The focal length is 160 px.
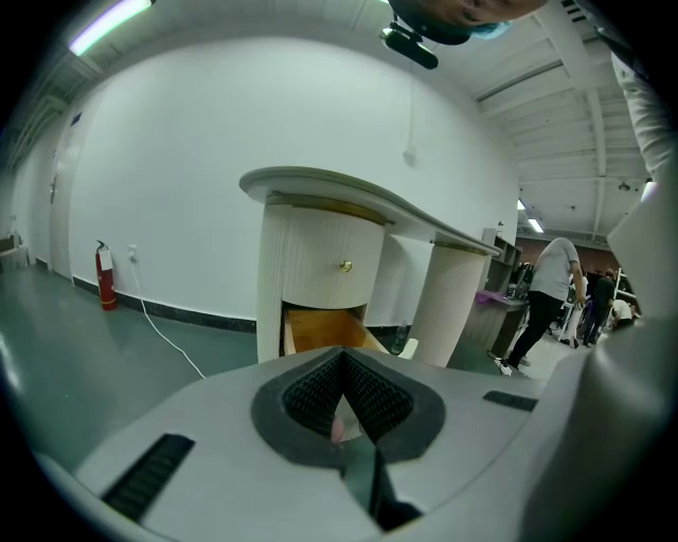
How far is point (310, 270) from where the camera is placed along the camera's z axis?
1.127ft

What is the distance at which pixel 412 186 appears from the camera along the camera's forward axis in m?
0.942

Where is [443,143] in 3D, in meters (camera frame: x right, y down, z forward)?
(0.810, -0.991, 0.933)

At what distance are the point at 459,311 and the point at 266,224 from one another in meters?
0.890

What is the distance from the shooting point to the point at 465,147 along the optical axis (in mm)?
994

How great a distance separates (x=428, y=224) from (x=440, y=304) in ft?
1.584

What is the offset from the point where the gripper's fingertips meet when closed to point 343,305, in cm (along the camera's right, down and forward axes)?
(0.0, 3.4, 26.7)

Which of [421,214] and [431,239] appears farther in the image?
[431,239]

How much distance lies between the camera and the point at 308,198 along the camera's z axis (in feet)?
1.060

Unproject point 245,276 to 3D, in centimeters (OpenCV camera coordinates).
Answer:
(-52.5, 4.3, 80.9)

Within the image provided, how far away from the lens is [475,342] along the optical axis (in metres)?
1.112

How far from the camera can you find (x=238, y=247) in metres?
0.769

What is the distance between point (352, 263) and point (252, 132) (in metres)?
0.932

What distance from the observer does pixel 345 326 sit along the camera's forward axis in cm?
49.6

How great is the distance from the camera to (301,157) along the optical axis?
747mm

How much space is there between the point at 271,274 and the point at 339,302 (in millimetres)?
178

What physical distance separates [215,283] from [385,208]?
94.2 cm

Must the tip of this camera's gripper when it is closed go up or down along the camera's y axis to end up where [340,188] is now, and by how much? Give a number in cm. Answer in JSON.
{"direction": "up", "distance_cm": 19.8}

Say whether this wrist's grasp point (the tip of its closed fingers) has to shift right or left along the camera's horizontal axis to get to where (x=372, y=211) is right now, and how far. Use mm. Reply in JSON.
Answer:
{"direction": "right", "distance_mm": 70}

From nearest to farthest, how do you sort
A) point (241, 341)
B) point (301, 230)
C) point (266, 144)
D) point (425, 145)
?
point (301, 230) → point (266, 144) → point (241, 341) → point (425, 145)

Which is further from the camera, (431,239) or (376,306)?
(376,306)

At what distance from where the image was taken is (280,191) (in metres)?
0.318

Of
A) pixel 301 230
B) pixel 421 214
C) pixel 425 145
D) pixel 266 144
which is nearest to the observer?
pixel 301 230

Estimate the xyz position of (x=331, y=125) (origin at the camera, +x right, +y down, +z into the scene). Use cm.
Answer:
(-5.3, -83.2, 73.9)

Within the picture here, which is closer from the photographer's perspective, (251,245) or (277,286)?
(277,286)

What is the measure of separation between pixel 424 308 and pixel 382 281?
1.048ft

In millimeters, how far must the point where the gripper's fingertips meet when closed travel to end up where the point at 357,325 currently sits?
369
